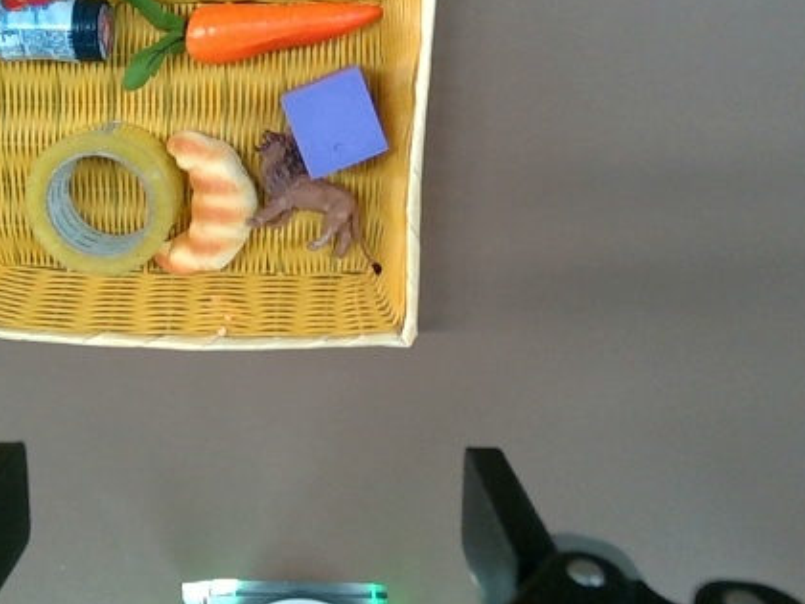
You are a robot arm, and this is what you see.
[request] If this photo were turned upside down, would the matte purple block at (332, 116) show up to the right or left of the tape?
[reply] left
[request] If a right-to-left scan line sweeps across the photo, does it pass the gripper before or after the tape?
[reply] before
[request] In a NumPy image array indexed as img[row, col] with row 0 at the top, is the row index of the matte purple block at (332, 116) larger than that of the tape?
[reply] no
